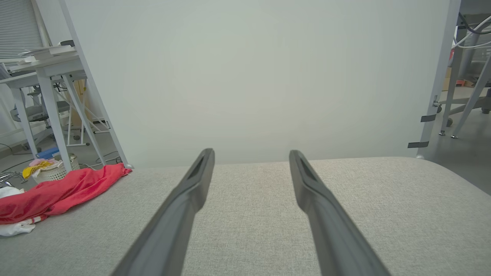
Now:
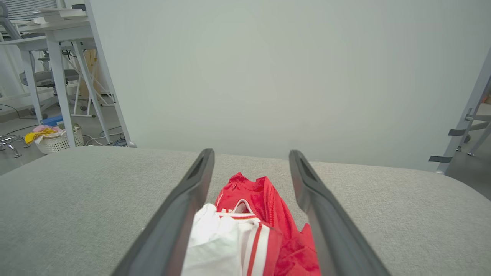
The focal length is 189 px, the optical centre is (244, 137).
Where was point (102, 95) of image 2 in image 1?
[94, 122]
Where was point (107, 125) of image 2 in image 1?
[103, 151]
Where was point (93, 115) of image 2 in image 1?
[87, 144]
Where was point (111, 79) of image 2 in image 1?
[104, 106]
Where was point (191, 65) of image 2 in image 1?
[178, 86]
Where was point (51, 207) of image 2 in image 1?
[63, 230]
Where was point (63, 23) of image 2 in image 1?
[53, 59]
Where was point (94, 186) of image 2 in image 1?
[100, 207]
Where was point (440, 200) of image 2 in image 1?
[411, 180]
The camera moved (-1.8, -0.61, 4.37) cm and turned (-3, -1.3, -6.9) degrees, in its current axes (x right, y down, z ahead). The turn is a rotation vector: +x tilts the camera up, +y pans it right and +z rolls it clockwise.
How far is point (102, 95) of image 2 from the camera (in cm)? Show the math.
Match in image 1: (94, 122)
Lens distortion: small
With the camera's turn undone = (94, 122) rotated by (3, 1.3, 6.9) degrees = (103, 95)
Shift in x = 103 − 102 = 1 px, too small to triangulate
Depth by eye ≈ 269.9 cm
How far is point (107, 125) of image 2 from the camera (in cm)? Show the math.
Match in image 1: (103, 151)
Lens distortion: small
With the camera's turn undone = (103, 151) rotated by (3, 1.3, 6.9) degrees = (110, 124)
Shift in x = 110 − 107 = 3 px, too small to triangulate
Depth by eye ≈ 180.5 cm
